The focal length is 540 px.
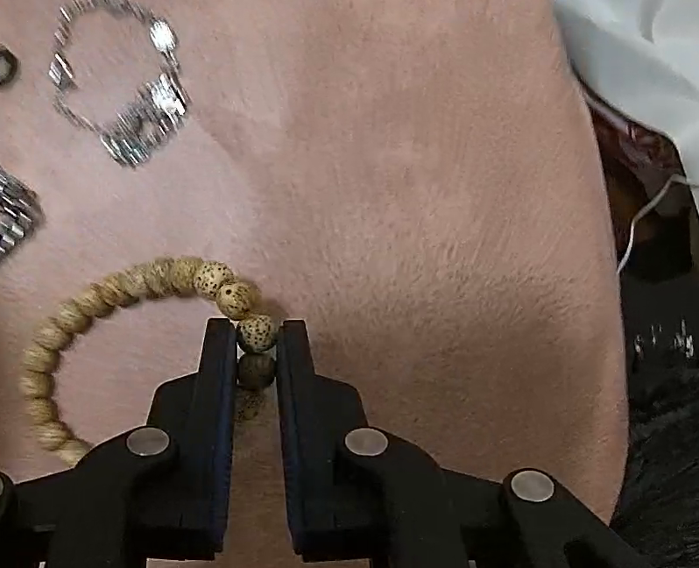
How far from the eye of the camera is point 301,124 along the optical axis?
15.7cm

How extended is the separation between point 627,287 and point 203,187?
2.083 feet

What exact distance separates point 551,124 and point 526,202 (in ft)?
0.095

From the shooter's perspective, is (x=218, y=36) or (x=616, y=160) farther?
(x=616, y=160)

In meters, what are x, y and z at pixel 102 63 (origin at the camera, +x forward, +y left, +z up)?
(0.147, 0.077, 0.069)

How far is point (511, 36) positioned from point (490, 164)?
0.047 metres

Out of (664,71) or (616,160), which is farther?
(616,160)

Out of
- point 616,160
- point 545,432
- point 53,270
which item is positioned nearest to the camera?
point 53,270

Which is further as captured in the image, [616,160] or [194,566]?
[616,160]

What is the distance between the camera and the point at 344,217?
0.521 ft

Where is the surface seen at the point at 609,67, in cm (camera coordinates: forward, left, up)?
(51.8, -30.0, 22.3)

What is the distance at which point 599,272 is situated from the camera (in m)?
0.174

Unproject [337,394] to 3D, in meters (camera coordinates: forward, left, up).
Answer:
(0.100, 0.002, -0.021)

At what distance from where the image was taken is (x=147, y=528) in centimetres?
6.6

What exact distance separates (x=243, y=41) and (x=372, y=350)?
0.102m

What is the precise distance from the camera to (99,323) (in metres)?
0.149

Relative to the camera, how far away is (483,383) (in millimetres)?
166

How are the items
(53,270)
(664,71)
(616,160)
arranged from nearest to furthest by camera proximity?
(53,270), (664,71), (616,160)

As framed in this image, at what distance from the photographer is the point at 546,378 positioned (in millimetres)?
170

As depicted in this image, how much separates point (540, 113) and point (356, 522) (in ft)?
0.477

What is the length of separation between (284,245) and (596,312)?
4.28 inches

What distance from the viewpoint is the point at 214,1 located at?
0.498 feet

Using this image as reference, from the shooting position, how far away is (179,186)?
0.152 meters
